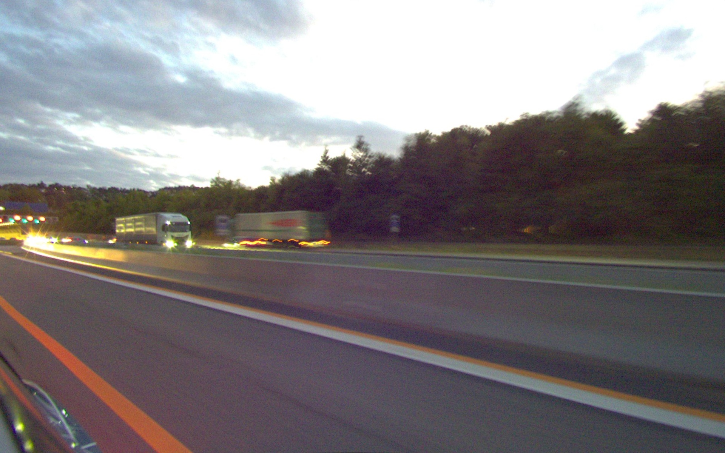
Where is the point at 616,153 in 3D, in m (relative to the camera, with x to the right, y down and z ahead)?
(22.08, -5.99, 32.10)

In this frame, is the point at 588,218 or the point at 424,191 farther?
the point at 424,191

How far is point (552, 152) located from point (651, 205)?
30.7 ft

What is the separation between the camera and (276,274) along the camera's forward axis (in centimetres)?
806

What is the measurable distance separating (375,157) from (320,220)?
19.7m

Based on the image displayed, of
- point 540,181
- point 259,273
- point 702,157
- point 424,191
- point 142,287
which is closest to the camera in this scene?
point 259,273

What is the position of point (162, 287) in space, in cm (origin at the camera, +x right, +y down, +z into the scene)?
(-535, 167, 1035)

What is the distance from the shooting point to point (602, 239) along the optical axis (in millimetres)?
28667

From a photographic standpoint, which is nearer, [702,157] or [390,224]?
[702,157]

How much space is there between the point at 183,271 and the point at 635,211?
96.9 ft

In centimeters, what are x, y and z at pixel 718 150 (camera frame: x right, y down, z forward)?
(2487, -497, 2589)

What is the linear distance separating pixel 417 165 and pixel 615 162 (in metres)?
17.9

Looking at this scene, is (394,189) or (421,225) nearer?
(421,225)

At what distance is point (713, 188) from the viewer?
81.2 ft

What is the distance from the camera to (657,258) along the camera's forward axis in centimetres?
2257

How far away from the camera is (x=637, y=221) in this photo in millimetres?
27581

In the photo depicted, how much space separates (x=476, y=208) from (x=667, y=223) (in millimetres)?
14288

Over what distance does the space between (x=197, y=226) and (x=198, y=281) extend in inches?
2662

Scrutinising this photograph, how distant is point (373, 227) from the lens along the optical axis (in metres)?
44.7

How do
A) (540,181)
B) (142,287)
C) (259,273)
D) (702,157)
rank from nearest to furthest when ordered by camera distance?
(259,273) < (142,287) < (702,157) < (540,181)

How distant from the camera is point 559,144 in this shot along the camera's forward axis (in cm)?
3547

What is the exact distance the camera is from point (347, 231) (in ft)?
159

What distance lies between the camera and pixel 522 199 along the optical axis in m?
33.8
